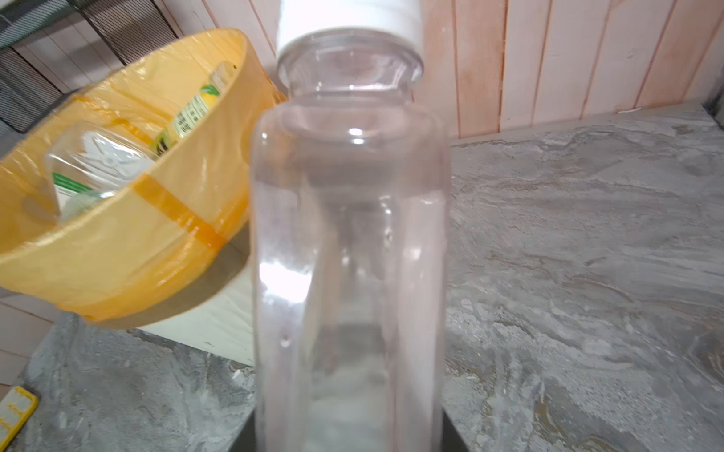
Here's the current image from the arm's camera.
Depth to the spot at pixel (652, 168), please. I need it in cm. 40.1 centimeters.
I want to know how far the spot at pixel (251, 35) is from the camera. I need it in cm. 46.5 centimeters.
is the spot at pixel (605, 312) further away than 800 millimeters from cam No.
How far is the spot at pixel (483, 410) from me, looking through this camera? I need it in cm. 31.0 centimeters.
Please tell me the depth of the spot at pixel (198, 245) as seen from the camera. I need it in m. 0.199 meters.
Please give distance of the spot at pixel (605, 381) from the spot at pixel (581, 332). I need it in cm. 4.3 centimeters.
